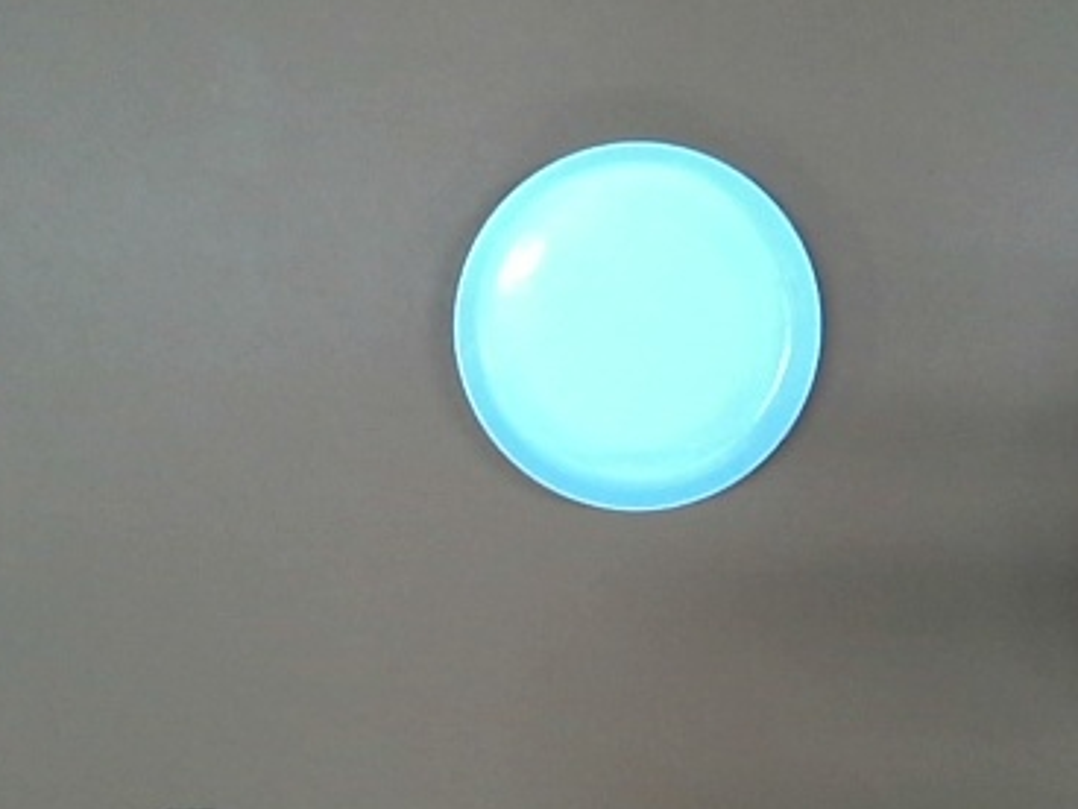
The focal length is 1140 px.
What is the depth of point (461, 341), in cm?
57.9
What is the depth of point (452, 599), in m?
0.609
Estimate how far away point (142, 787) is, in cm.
62.1
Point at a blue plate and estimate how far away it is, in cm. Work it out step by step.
Position in the image: (637, 315)
Edges: (455, 326), (821, 326)
Span in the image = 821 - 455 = 366 px
True span ~ 18.7 cm
Distance from the camera = focal length * true span / span in the image = 1140 * 18.7 / 366 = 58.2 cm
